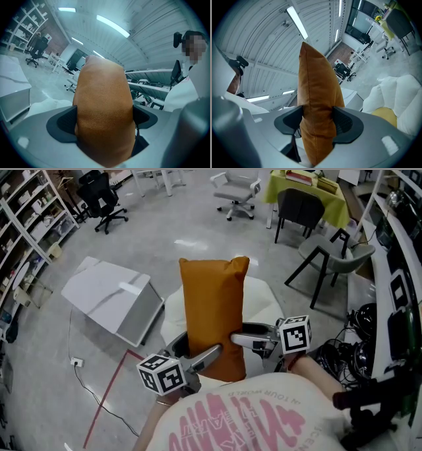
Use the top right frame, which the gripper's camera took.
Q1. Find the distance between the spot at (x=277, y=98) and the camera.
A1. 287cm

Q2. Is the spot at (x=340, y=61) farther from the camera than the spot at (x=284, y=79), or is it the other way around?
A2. the spot at (x=340, y=61)

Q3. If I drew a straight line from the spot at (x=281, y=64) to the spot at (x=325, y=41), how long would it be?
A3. 339cm

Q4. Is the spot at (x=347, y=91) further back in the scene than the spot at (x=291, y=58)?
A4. no

